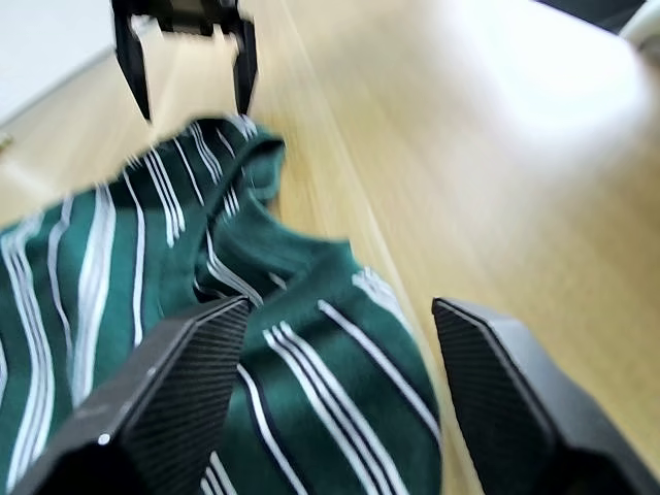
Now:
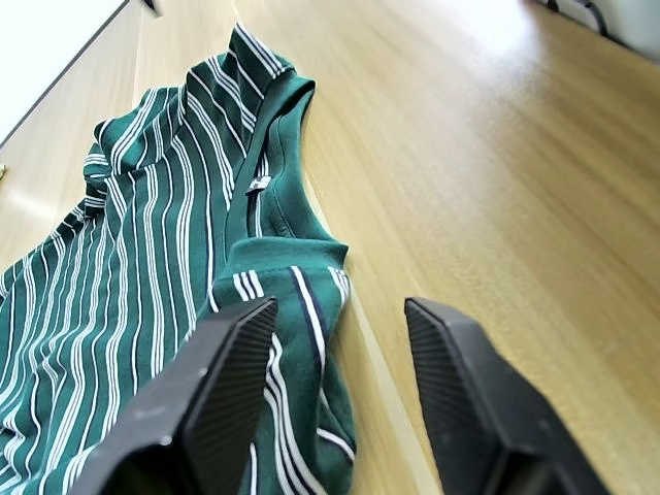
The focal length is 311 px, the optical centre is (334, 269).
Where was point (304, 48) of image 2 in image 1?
[364, 93]
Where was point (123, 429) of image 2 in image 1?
on the gripper
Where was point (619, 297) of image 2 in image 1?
out of view
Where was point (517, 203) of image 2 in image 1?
[637, 330]
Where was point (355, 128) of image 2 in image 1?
[419, 189]
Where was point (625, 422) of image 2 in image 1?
out of view
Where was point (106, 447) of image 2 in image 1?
on the gripper
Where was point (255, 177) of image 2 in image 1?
moved
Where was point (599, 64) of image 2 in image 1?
out of view
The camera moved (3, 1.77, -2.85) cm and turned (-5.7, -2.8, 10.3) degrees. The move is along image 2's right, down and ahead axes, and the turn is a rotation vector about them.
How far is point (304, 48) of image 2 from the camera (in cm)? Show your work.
In image 1: (364, 93)
Lens distortion: small
Without the rotation = (364, 93) rotated by (5.7, 2.8, -10.3) degrees = (345, 45)
Disparity in x = 345 - 304 = 41 px
Pixels from centre = 345 - 334 = 11 px
Depth = (focal length · move right - pixels from centre · move ahead) / disparity = (311 · 3 - 11 · (-2.85)) / 41 = (933 - (-31.35)) / 41 = 964.35 / 41 = 23.5 cm
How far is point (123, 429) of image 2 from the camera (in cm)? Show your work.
In image 1: it moves with the camera, so can't triangulate
Estimated depth ≈ 5.3 cm
